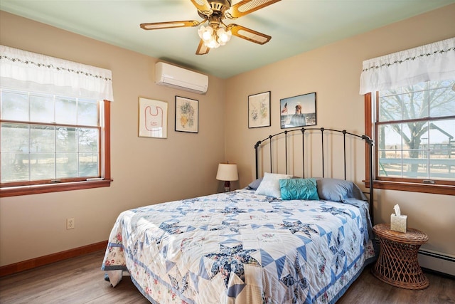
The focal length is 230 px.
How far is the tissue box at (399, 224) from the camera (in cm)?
209.7
